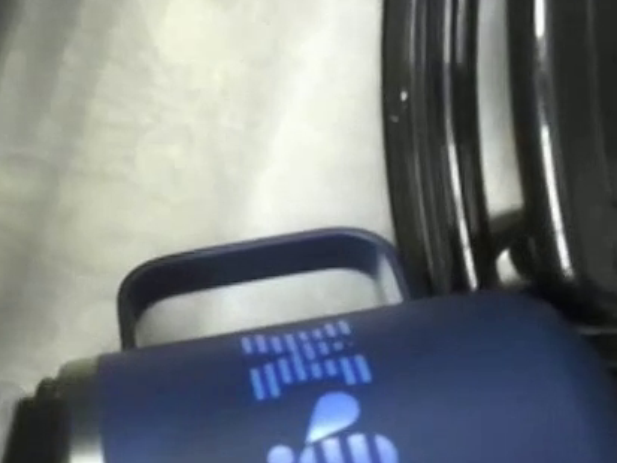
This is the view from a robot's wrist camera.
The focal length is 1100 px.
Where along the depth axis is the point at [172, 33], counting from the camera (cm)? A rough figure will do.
approximately 27 centimetres
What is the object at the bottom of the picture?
A navy bottle or mug with a handle
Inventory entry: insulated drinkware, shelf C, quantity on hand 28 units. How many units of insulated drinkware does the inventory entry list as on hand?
28 units
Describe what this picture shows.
A dark blue bottle or mug with a handle and light blue printed markings lies on its side on a pale surface, next to some shiny black items.
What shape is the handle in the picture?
It is a long loop, like a rectangle with rounded corners.
